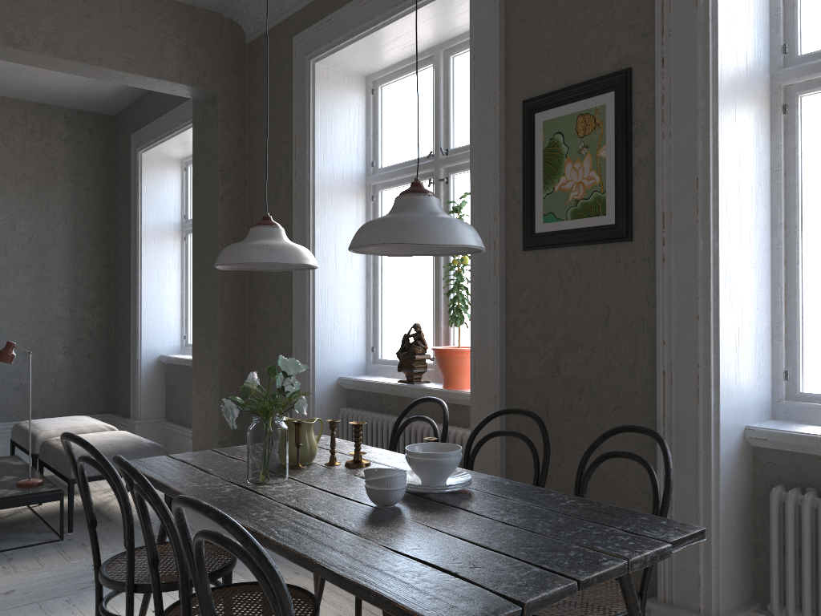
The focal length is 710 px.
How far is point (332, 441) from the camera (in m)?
2.585
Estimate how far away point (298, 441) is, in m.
2.533
